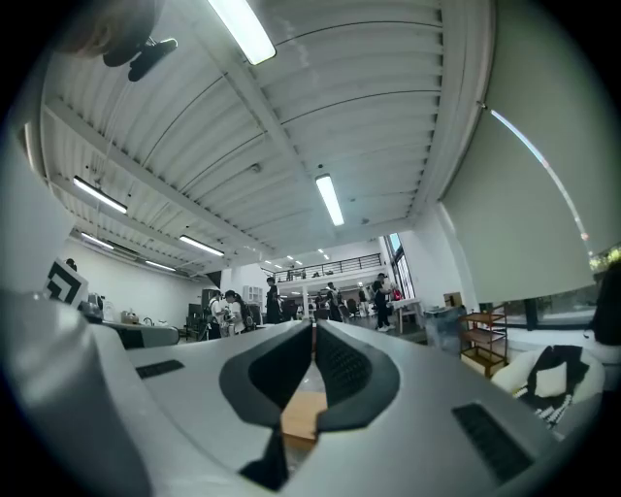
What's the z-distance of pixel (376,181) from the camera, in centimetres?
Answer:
211.1 cm.
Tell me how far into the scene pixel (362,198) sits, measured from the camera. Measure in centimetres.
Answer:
249.3 cm.
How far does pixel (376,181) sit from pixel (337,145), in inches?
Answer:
36.8 in.
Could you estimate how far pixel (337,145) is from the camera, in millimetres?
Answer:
1544 mm.
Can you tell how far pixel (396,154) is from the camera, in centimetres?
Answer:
165.3 cm.
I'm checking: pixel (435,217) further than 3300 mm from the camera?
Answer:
No.
